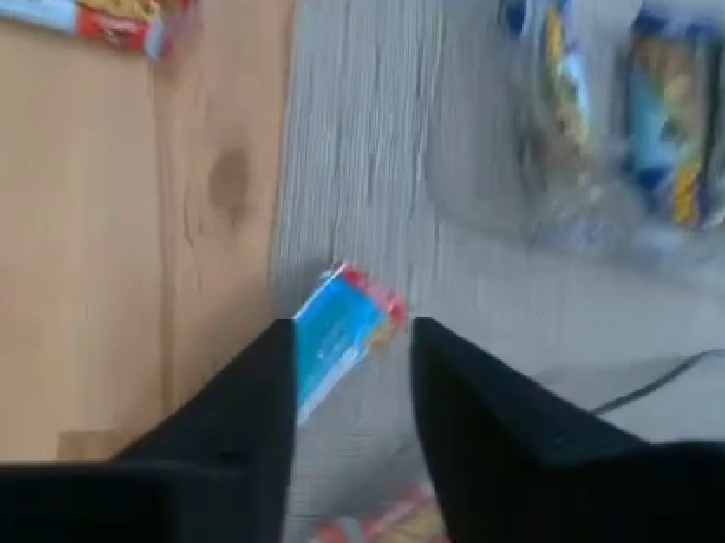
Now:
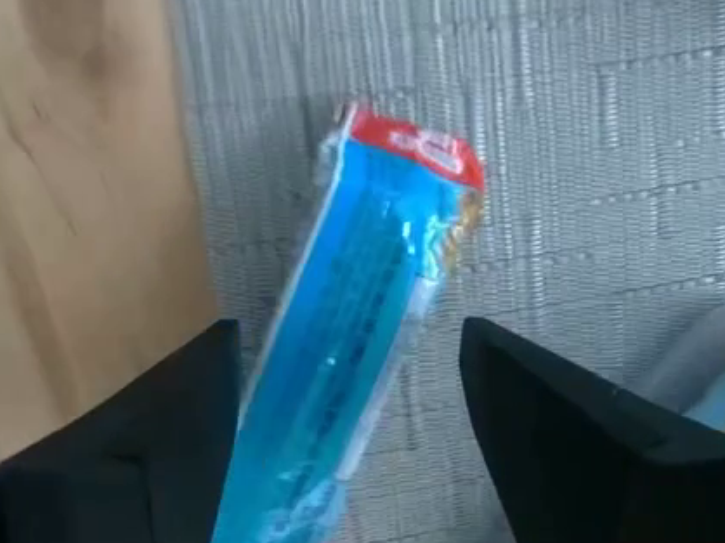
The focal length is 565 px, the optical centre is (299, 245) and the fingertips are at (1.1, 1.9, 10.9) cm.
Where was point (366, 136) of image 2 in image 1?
[347, 277]
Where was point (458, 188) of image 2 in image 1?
[386, 315]
